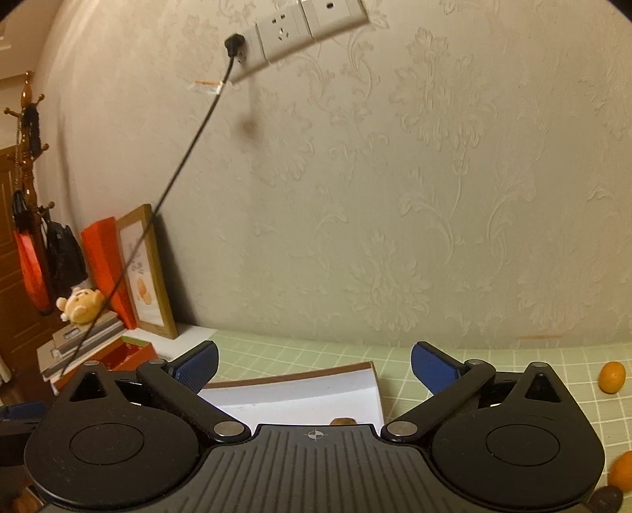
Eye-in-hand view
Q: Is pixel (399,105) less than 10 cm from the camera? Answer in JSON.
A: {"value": false}
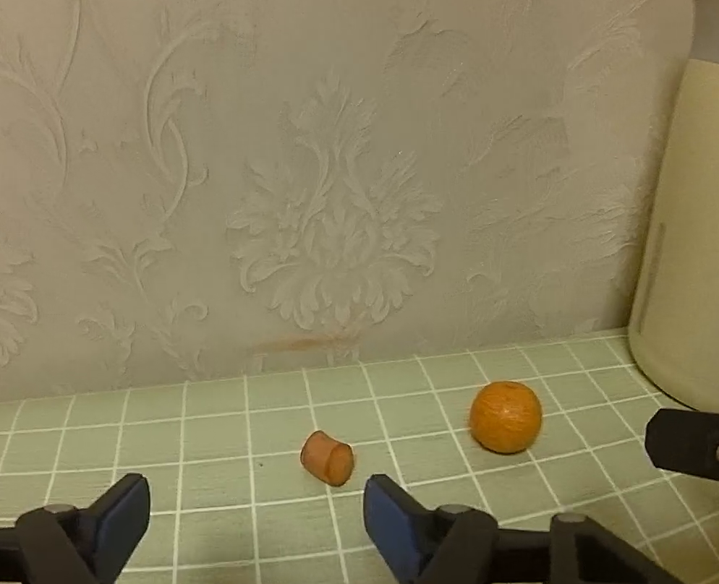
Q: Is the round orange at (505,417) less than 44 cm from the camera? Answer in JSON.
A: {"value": true}
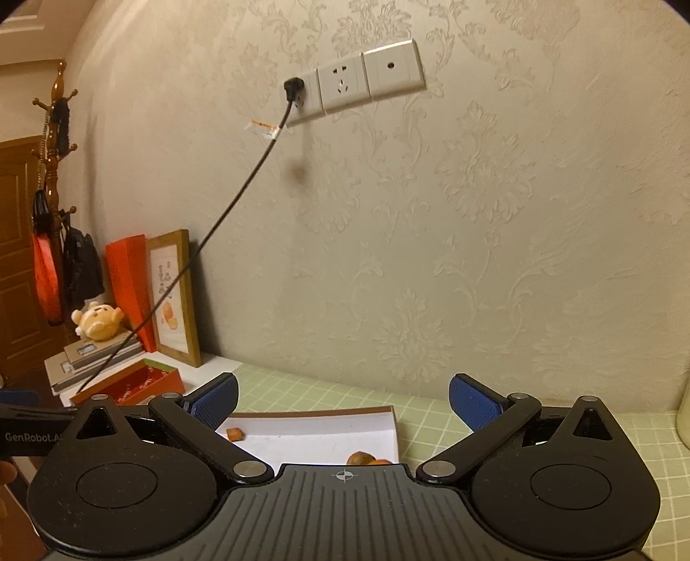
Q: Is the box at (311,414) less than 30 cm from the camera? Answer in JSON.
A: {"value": false}
